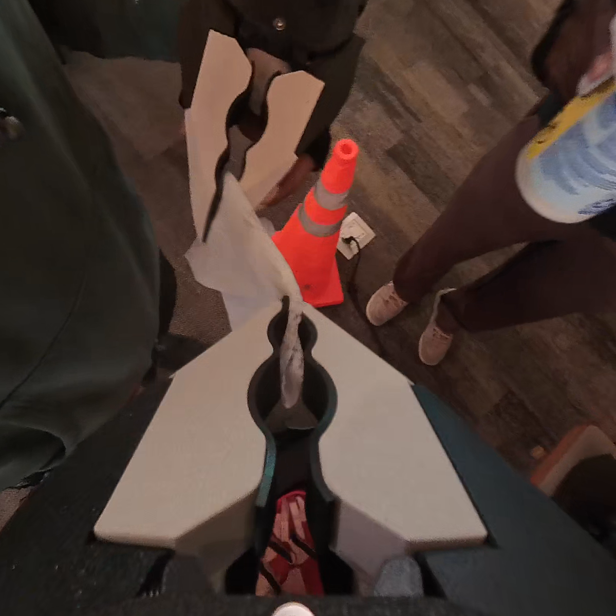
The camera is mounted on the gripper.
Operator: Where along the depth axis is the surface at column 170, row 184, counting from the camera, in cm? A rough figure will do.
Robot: About 150 cm from the camera.
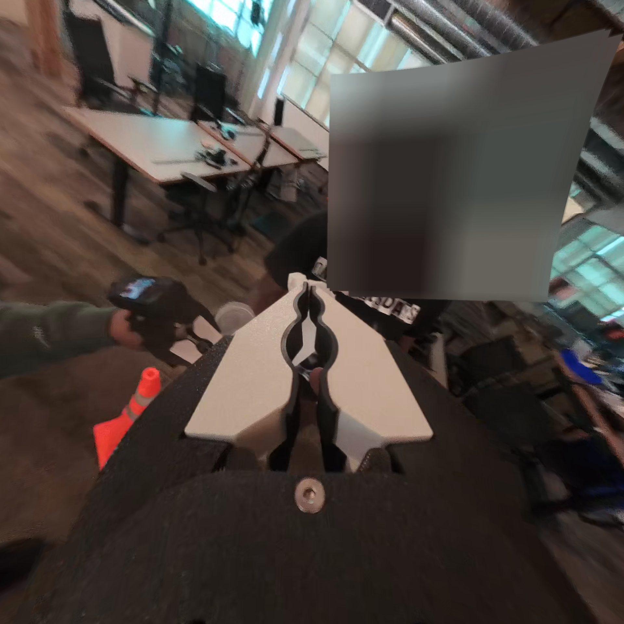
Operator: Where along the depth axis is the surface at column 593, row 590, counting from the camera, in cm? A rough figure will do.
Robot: About 232 cm from the camera.
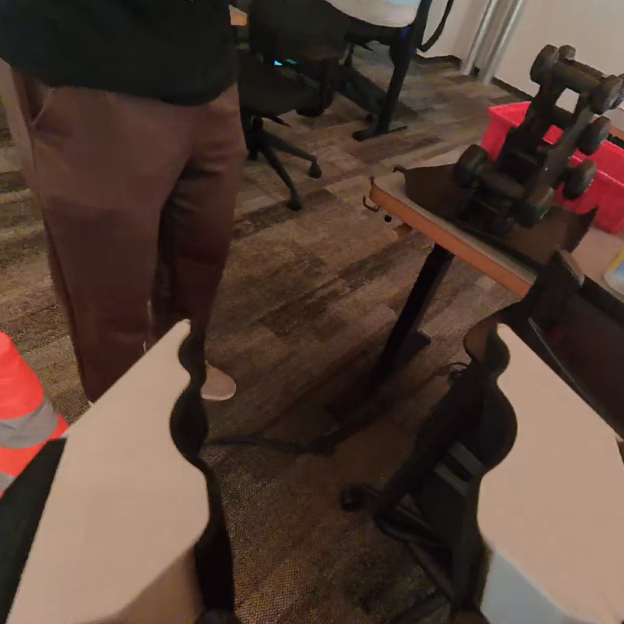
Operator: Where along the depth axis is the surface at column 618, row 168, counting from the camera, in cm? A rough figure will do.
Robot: About 123 cm from the camera.
